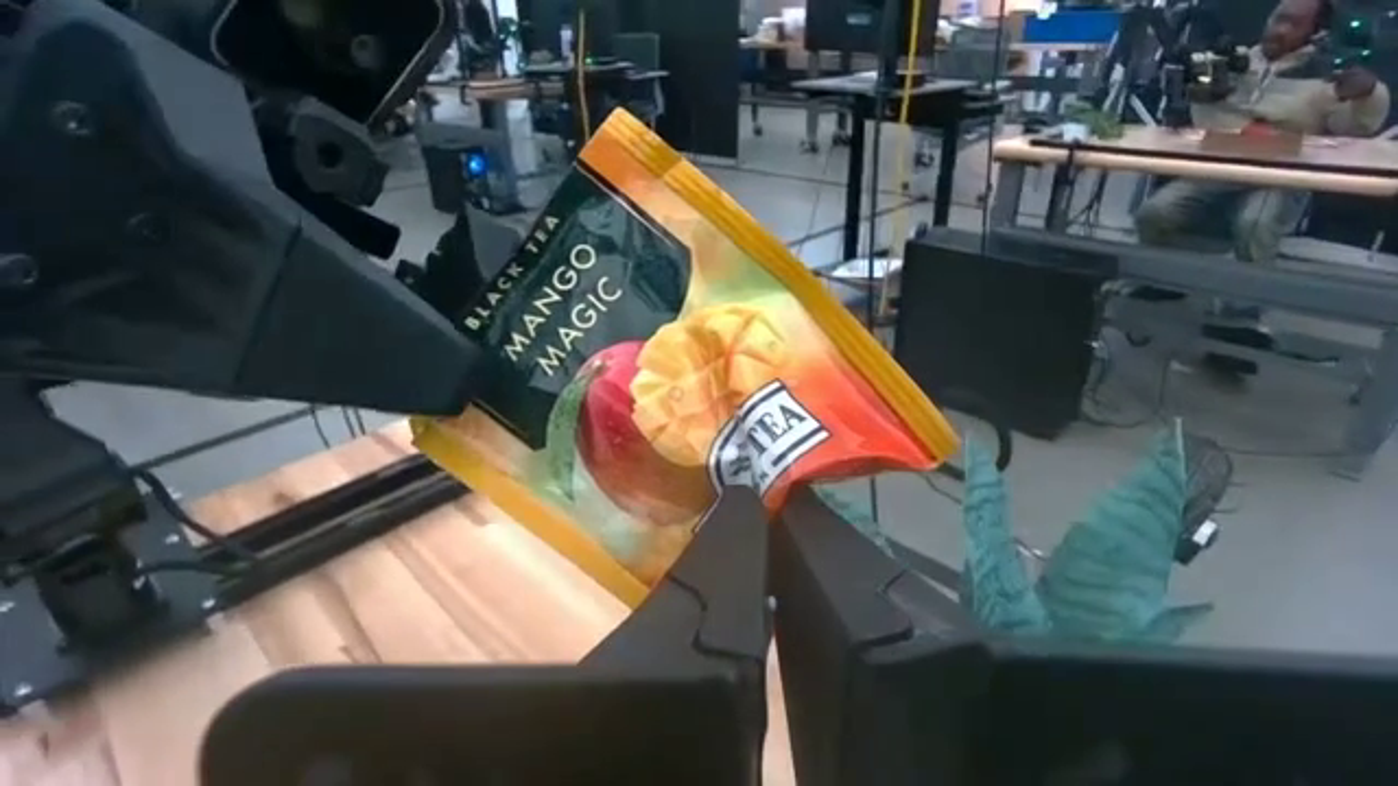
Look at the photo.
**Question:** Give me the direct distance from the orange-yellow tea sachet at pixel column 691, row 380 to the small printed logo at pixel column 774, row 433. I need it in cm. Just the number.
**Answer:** 1.5

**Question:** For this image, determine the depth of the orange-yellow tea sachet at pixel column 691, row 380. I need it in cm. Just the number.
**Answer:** 11.0

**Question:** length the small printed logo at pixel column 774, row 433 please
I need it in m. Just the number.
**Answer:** 0.017

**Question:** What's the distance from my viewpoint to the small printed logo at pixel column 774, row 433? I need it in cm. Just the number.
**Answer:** 10.5

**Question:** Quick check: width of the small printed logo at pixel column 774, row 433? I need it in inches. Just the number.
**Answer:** 0.4

